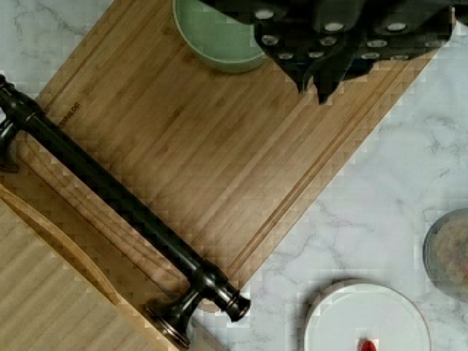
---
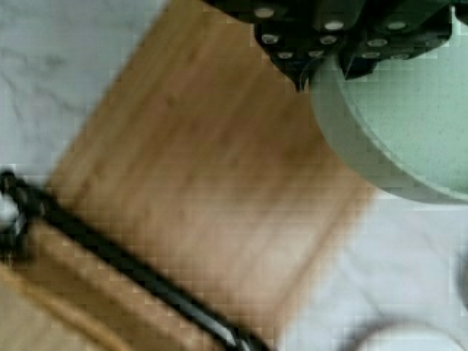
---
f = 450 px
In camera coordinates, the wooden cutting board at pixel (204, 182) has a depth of 461 millimeters.
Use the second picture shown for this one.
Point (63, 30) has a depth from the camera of 499 millimeters.
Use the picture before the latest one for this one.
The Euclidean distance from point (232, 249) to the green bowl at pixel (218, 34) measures 226 millimeters.
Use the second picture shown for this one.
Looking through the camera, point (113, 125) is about 470 millimeters away.
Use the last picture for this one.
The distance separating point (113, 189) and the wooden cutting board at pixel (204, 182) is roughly 94 millimeters.
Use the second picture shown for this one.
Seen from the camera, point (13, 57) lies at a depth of 499 millimeters.
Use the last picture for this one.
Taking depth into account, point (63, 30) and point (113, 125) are 129 millimeters apart.
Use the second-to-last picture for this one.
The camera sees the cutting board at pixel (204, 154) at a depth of 474 millimeters.
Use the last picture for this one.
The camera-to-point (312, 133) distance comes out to 460 millimeters.
